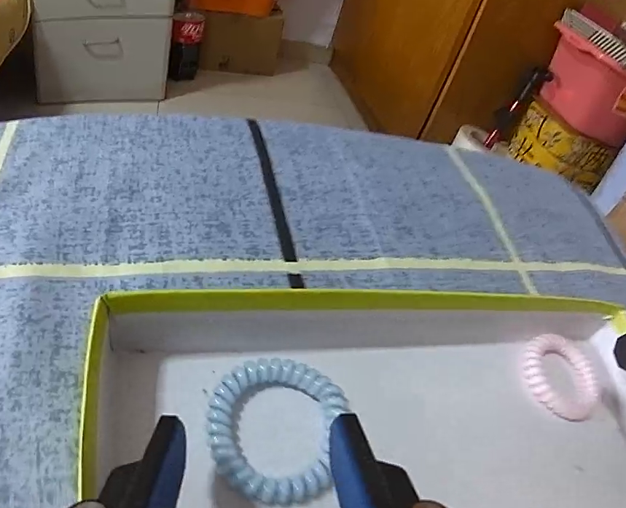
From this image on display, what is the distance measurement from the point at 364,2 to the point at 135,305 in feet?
4.932

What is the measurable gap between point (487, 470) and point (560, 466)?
4.9 centimetres

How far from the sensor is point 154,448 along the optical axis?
3.62 inches

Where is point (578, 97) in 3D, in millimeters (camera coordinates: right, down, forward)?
(616, -374, 859)

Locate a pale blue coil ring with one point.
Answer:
[273, 375]

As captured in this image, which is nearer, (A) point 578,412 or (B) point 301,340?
(B) point 301,340

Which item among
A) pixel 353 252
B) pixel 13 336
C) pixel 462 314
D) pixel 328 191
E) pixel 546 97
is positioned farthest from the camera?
pixel 546 97

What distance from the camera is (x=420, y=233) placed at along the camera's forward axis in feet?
0.835

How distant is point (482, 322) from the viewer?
0.198 metres

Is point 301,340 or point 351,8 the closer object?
point 301,340

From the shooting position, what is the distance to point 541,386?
0.198 metres

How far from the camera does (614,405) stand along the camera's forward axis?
0.700ft

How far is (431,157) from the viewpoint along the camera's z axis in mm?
319

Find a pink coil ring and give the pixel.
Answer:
(533, 372)

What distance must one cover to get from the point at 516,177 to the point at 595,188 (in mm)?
898

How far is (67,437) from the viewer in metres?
0.127

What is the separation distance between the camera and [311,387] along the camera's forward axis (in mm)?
161

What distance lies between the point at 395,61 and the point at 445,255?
1092mm

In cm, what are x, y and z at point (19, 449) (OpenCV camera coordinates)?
(-9.9, 6.5, 11.7)
